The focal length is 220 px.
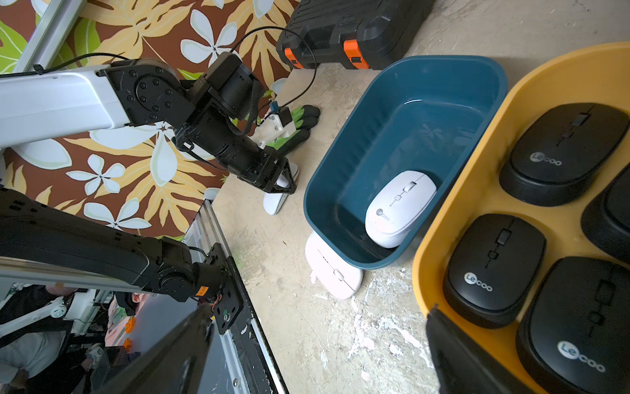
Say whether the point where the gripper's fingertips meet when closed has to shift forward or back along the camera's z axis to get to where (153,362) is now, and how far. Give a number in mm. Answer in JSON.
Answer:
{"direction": "back", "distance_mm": 29}

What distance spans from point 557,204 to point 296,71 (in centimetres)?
60.3

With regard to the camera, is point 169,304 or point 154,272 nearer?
point 154,272

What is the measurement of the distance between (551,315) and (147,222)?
2.652ft

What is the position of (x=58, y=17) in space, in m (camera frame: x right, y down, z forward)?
(-0.455, -0.297, 0.393)

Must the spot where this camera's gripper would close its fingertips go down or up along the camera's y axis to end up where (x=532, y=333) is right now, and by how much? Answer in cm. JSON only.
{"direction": "down", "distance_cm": 4.4}

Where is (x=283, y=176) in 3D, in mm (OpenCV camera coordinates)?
(-57, -35, 421)

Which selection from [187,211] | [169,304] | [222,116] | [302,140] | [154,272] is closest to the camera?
[222,116]

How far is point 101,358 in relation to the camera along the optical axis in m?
0.58

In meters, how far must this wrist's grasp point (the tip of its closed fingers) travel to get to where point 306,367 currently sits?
0.27

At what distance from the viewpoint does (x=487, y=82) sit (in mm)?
229

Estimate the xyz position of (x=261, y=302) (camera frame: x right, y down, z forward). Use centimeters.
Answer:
(-9.4, 17.9, 40.0)

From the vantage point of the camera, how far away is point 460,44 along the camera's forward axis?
0.32m

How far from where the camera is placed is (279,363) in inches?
13.05

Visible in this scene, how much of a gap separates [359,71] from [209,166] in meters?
0.49

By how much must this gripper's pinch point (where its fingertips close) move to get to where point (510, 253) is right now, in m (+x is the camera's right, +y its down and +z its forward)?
(0.168, -0.005, 0.093)

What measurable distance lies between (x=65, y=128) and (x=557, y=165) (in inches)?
18.96

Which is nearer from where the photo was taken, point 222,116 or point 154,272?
point 222,116

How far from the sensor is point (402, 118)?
334 millimetres

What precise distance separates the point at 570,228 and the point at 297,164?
38.8cm

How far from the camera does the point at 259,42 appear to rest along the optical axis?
2.025 feet

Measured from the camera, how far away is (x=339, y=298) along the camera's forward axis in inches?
12.04

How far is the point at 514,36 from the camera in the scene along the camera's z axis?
27.7 centimetres

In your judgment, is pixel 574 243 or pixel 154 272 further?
pixel 154 272

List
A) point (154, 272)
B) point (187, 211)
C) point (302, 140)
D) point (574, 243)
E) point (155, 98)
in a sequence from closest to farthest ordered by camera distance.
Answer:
1. point (574, 243)
2. point (155, 98)
3. point (154, 272)
4. point (302, 140)
5. point (187, 211)

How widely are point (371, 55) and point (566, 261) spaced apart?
1.136 ft

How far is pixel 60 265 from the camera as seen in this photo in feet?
0.98
